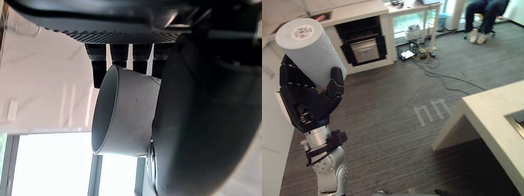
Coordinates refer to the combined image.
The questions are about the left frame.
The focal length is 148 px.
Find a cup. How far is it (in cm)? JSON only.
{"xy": [125, 111], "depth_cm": 10.4}
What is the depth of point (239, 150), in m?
0.051
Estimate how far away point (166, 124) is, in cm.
6.3
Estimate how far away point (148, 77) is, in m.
0.121
